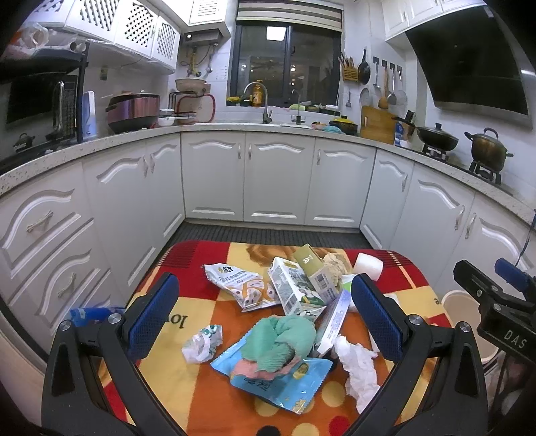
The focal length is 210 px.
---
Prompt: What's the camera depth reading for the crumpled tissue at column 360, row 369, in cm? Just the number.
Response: 16.1

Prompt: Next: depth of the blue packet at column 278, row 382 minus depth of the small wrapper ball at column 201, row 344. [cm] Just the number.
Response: -2.9

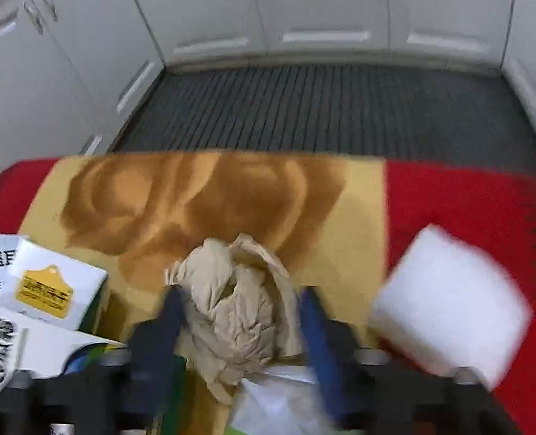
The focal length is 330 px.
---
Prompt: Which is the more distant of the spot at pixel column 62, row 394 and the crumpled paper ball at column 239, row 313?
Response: crumpled paper ball at column 239, row 313

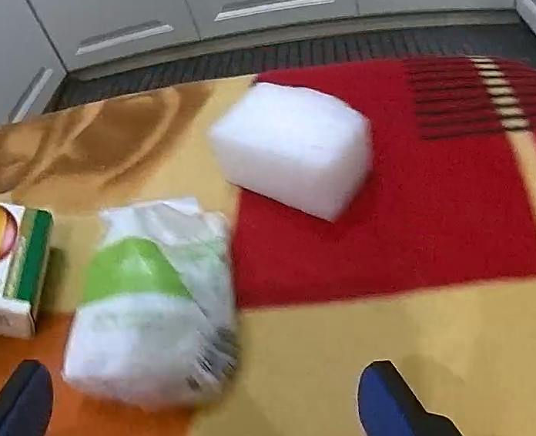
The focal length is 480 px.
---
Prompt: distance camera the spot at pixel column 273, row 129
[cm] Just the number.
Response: 18.6

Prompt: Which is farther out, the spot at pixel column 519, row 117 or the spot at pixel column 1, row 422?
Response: spot at pixel column 519, row 117

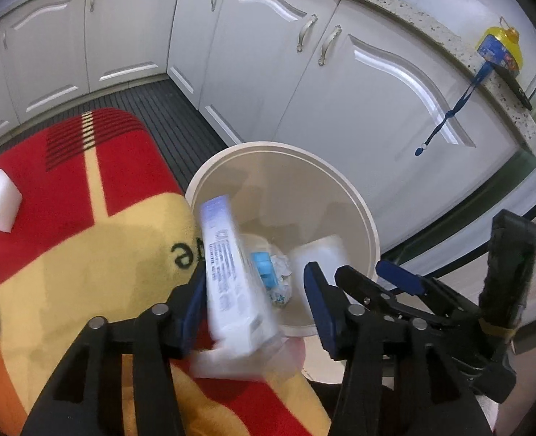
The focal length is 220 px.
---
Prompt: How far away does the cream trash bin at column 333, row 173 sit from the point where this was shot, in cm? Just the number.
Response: 34.0

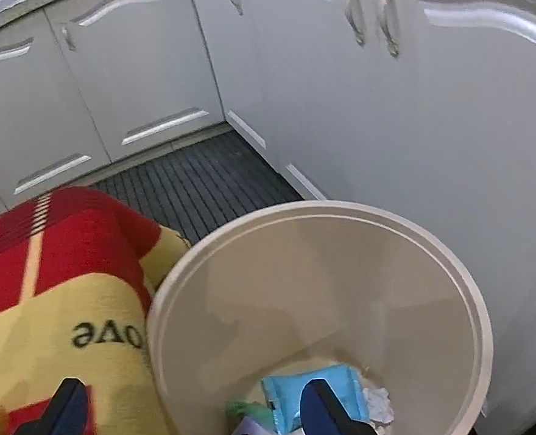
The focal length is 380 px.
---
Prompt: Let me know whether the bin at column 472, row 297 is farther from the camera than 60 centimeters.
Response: No.

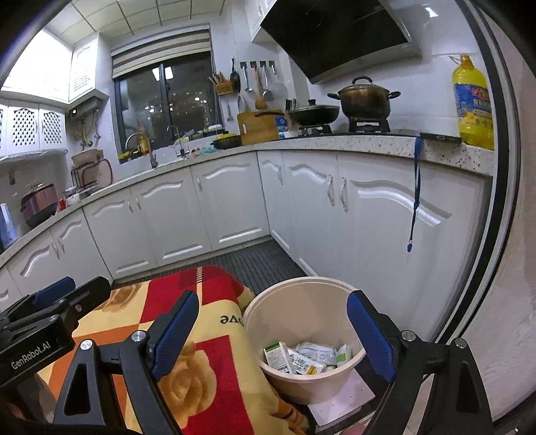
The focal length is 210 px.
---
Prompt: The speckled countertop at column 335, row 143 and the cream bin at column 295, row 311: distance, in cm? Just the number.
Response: 47.3

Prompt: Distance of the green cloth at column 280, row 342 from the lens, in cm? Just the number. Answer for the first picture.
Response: 18.2

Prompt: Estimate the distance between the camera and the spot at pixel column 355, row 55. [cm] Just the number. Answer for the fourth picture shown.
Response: 33.7

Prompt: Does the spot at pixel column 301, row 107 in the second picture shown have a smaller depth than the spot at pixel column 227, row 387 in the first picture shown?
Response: No.

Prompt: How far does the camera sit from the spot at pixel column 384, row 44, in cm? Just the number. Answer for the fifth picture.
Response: 46.6

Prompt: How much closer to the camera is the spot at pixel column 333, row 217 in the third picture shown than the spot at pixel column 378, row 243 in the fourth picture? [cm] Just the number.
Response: 10.6

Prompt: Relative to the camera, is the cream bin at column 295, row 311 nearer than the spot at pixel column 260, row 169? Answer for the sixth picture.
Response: Yes.

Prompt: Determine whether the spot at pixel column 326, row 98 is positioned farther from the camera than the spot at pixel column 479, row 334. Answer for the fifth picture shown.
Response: Yes.

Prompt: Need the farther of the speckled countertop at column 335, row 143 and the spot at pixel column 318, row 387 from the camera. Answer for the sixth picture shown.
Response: speckled countertop at column 335, row 143

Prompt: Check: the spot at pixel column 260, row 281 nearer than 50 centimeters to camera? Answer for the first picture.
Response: Yes.

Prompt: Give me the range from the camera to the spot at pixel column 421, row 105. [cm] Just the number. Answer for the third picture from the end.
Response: 29.3

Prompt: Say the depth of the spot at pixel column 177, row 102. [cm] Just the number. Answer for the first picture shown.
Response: 157.5

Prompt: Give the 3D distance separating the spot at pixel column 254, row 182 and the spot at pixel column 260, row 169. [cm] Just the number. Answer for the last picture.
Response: 10.2

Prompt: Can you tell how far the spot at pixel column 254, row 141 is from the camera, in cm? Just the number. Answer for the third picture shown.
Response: 18.6

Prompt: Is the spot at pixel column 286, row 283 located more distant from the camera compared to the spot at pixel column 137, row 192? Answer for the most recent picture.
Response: No.

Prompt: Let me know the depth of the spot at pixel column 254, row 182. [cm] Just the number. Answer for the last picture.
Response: 143.4

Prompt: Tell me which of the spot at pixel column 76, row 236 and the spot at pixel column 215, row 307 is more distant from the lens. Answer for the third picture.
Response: spot at pixel column 76, row 236

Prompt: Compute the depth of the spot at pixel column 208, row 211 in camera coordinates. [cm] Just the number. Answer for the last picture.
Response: 141.4

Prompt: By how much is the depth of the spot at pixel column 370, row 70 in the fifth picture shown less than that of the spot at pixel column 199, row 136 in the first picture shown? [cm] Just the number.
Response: 72.8

